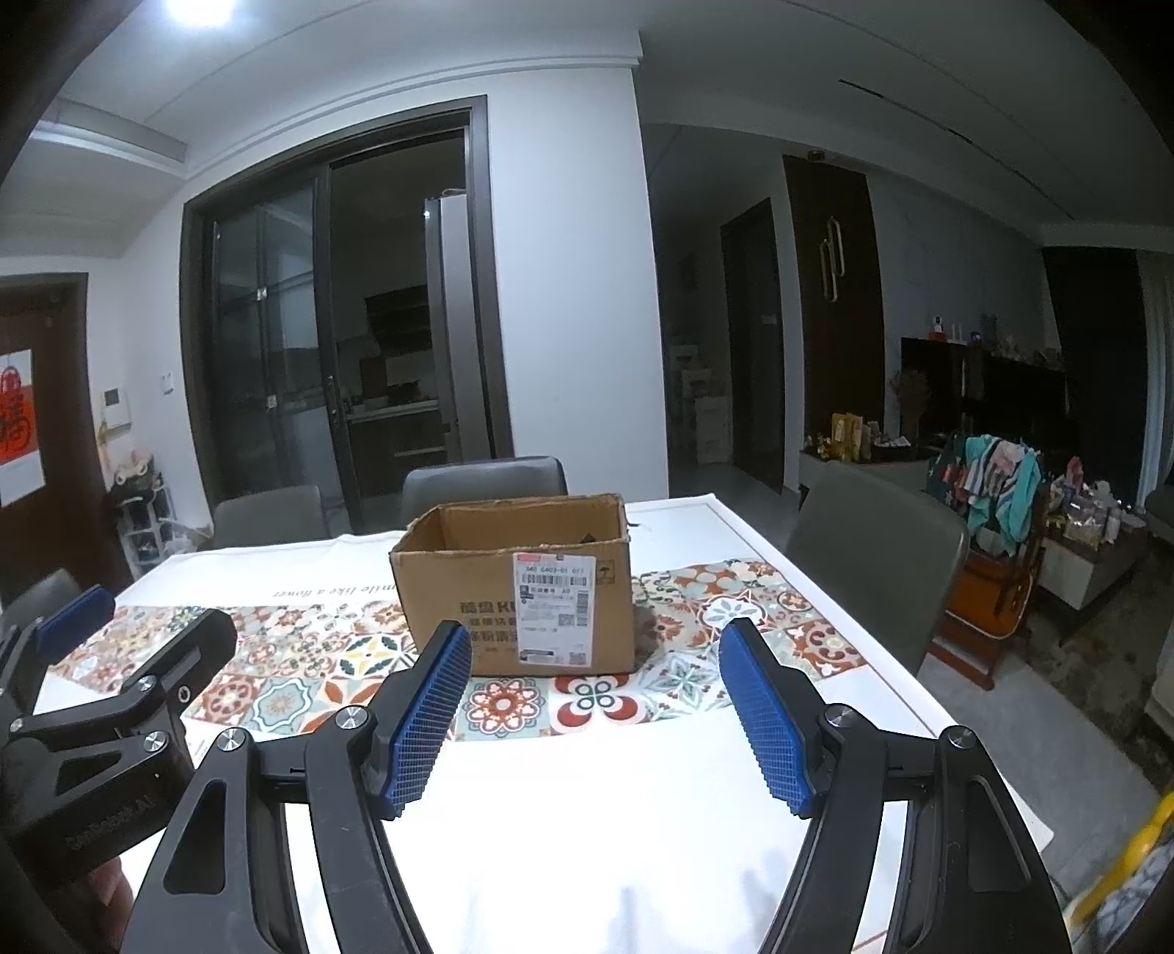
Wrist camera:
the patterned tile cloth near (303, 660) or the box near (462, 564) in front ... The box.
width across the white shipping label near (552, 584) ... 7.3cm.
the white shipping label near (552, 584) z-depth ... 40.5cm.
